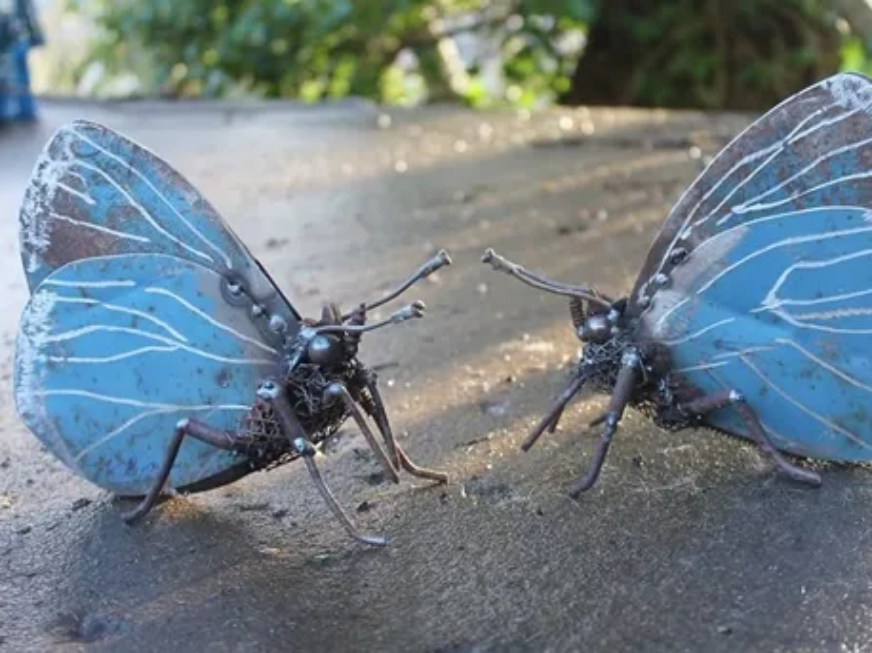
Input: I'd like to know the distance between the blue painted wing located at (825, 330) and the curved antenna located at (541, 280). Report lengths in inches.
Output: 5.3 inches
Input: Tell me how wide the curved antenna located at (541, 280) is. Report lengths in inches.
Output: 0.2 inches
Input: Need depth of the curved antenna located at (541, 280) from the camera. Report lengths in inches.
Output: 34.5 inches
